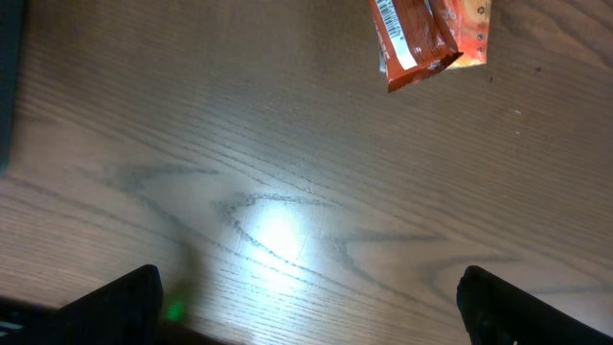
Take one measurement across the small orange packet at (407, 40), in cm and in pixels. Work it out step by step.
Actual size ≈ 4.4 cm
Endpoints: (380, 46), (450, 31)
Size in the image = √((450 − 380)² + (46 − 31)²) = 72 px
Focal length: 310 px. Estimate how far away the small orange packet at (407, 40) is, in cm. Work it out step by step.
Depth = focal length × actual size / size in the image = 310 × 4.4 / 72 = 18.9 cm
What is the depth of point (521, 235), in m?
0.300
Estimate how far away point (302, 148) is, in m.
0.271
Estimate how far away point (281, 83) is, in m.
0.254
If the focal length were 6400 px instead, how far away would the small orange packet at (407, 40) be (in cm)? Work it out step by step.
Depth = focal length × actual size / size in the image = 6400 × 4.4 / 72 = 391.1 cm
